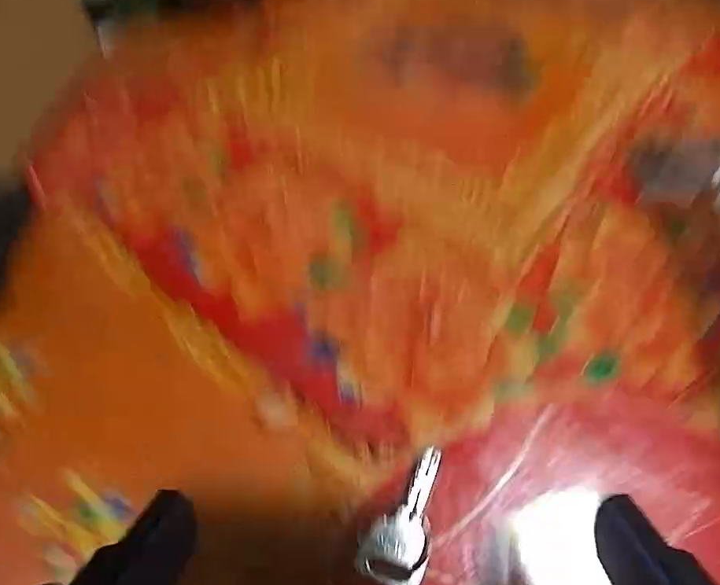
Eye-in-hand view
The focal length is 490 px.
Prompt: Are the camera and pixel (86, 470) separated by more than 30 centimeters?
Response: No.

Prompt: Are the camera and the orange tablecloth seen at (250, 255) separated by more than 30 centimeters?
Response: No.

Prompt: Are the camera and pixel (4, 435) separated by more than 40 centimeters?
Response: No.

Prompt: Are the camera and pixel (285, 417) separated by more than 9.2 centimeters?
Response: Yes.

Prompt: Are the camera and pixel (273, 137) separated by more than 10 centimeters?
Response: Yes.

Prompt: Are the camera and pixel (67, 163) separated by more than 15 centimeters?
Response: Yes.

